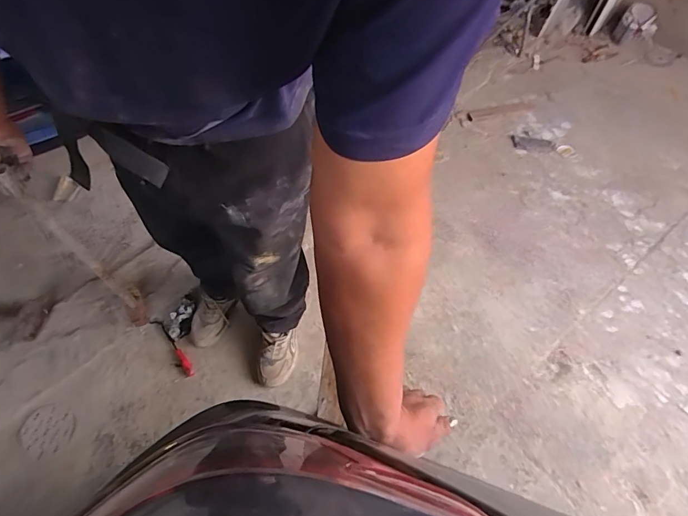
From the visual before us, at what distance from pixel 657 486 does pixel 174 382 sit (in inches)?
50.07

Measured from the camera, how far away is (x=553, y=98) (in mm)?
1826

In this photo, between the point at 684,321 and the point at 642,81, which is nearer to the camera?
the point at 684,321

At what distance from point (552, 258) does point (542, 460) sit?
0.618 meters

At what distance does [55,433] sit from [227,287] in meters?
0.605

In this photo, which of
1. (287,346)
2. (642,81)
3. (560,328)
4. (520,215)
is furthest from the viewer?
(642,81)

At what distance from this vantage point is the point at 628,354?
1.333m

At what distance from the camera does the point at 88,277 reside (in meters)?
1.465

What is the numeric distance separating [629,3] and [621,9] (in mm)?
40

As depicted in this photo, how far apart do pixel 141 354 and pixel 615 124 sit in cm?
189.5

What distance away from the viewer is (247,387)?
1.217m

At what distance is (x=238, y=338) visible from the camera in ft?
4.171

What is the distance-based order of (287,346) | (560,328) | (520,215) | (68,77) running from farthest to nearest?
(520,215) > (560,328) > (287,346) > (68,77)

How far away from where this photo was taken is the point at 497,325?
1.357m

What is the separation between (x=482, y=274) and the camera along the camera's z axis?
4.718 feet

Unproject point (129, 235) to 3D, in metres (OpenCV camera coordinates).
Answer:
(-0.759, -0.081, 1.449)

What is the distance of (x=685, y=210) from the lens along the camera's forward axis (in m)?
1.610

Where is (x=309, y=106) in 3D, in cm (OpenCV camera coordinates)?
(-4.9, -20.5, 58.6)

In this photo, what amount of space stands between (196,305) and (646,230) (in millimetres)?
1457

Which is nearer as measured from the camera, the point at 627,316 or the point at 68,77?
the point at 68,77

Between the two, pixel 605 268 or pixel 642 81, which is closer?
pixel 605 268

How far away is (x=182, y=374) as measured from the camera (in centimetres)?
122.2

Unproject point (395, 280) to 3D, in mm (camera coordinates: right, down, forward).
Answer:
(42, 20, 383)
